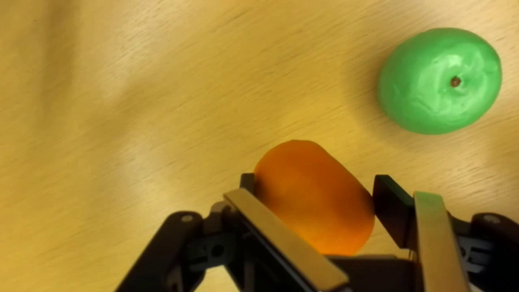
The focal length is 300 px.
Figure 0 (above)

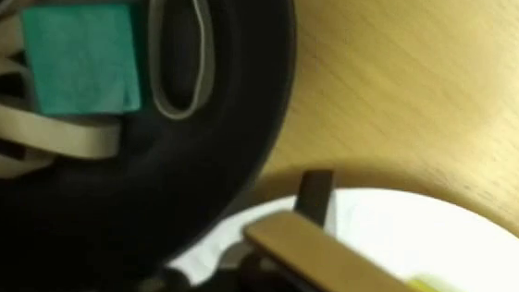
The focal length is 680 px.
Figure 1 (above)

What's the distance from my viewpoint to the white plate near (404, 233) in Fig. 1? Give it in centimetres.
Around 26.8 cm.

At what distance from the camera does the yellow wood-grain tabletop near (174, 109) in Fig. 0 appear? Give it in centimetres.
About 30.7 cm.

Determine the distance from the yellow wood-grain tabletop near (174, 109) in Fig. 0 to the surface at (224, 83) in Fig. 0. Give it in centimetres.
That's roughly 6.0 cm.

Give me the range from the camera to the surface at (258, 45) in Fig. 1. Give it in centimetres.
Roughly 26.0 cm from the viewpoint.

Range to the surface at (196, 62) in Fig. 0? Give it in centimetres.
Roughly 29.2 cm.

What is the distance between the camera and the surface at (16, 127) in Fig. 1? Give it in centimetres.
Depth: 27.3 cm.

